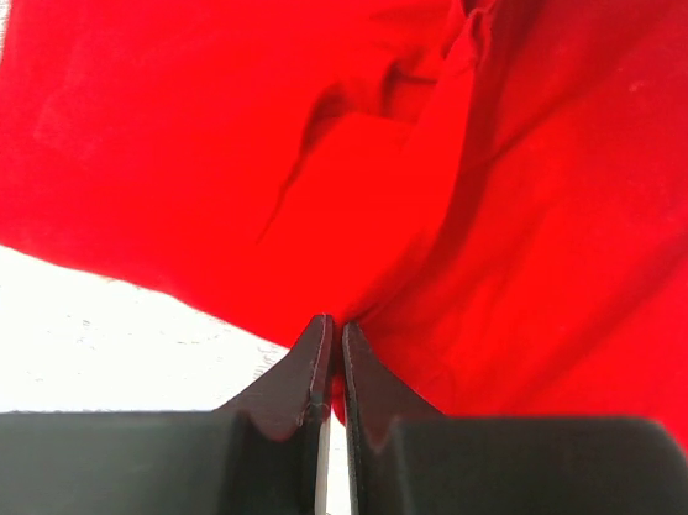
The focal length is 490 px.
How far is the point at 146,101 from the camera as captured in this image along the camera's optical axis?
0.844 feet

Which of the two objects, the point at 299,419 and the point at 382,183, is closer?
the point at 299,419

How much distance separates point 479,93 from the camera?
0.633ft

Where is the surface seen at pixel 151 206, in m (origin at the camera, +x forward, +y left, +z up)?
(0.253, 0.101, 0.027)

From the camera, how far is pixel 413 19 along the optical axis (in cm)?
22.1

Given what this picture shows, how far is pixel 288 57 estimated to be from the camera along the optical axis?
233 mm

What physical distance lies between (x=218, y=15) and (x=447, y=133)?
0.469 ft

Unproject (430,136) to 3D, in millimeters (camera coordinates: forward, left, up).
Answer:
(193, -34, 48)

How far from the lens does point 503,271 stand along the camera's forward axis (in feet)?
0.652

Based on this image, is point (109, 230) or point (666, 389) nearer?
point (666, 389)

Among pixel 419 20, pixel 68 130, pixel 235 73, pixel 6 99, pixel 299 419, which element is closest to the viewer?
pixel 299 419

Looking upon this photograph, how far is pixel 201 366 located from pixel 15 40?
241 millimetres

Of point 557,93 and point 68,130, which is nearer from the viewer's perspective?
point 557,93

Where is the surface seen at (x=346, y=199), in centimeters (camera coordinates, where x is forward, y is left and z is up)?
(22.5, -0.1, 2.7)

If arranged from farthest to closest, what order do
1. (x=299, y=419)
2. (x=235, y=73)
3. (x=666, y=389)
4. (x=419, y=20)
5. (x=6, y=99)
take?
1. (x=6, y=99)
2. (x=235, y=73)
3. (x=419, y=20)
4. (x=666, y=389)
5. (x=299, y=419)

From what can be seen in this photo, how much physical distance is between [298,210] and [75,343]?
0.531 ft

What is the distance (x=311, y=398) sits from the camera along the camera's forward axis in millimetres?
85

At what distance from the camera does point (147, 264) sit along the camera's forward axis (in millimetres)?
253

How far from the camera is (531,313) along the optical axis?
0.638 ft

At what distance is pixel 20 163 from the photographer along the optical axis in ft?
0.935

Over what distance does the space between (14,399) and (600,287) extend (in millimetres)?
331

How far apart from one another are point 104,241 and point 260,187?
0.100m

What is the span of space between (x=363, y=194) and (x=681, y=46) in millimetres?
137
